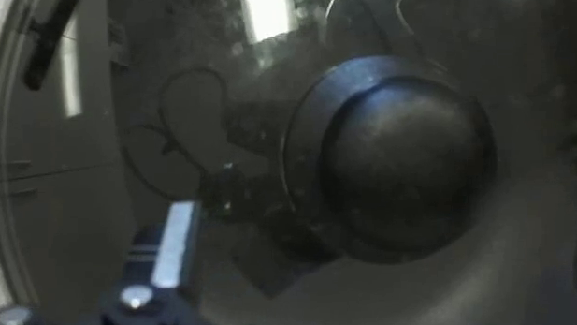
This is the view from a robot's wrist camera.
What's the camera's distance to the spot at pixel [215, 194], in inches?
About 11.3in.

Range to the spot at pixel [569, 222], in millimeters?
About 289mm.

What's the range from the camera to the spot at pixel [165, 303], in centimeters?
About 11.3cm.

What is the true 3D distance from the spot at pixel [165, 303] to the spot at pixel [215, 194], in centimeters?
About 17.3cm.

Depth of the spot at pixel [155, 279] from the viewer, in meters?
About 0.123m.

